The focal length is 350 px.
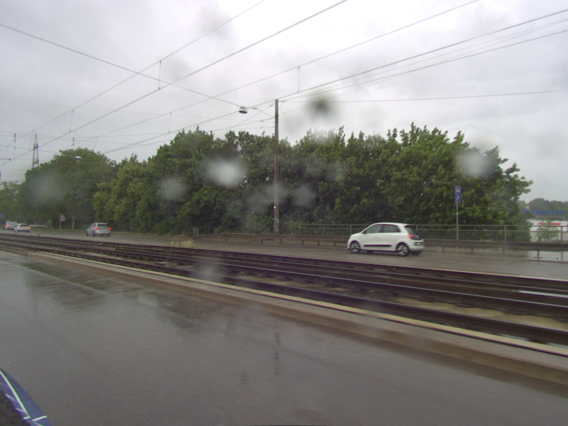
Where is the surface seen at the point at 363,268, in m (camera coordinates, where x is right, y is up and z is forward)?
(2.38, -1.60, 10.52)

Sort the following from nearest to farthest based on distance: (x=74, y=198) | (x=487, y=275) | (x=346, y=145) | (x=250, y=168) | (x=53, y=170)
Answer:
(x=487, y=275) → (x=346, y=145) → (x=250, y=168) → (x=74, y=198) → (x=53, y=170)

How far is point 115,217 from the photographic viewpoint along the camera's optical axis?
52.1m

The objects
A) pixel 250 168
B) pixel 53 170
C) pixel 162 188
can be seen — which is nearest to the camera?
pixel 250 168

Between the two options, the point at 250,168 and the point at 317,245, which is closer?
the point at 317,245

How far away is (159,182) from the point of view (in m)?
44.8

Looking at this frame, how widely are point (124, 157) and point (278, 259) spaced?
66907mm

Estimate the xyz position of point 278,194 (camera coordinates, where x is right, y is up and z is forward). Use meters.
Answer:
(-0.47, 1.61, 32.25)

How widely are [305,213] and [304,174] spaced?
3.69 metres

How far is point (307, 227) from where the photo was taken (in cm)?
3049

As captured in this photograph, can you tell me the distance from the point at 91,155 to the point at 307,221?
59247mm

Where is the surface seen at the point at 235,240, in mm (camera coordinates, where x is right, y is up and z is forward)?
(-4165, -2332, 30696)

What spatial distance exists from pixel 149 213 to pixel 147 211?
146 centimetres

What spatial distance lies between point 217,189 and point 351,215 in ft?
71.4

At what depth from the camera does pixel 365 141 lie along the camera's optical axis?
2746 cm

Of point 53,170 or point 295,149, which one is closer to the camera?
point 295,149

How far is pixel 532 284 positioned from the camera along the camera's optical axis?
7.76m

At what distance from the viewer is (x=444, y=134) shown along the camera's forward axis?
1113 inches

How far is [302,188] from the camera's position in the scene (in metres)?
30.8

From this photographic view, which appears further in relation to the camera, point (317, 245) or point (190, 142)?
point (190, 142)

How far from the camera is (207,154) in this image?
153 ft

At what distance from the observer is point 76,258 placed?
12.4m

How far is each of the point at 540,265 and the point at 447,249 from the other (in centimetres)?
429
